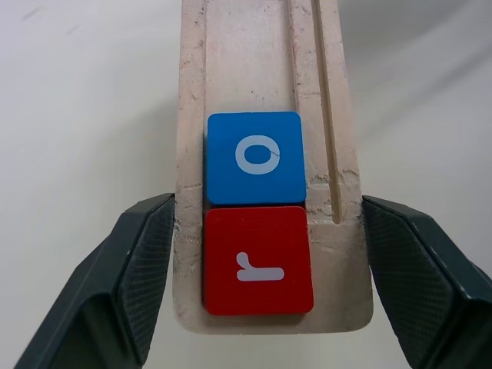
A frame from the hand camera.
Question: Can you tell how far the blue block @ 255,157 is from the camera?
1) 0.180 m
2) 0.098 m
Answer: 2) 0.098 m

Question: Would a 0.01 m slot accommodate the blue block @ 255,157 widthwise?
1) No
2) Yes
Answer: 1) No

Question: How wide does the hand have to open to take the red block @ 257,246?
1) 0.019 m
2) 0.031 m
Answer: 2) 0.031 m

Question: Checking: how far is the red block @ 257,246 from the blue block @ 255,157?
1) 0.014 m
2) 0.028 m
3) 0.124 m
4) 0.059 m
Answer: 2) 0.028 m

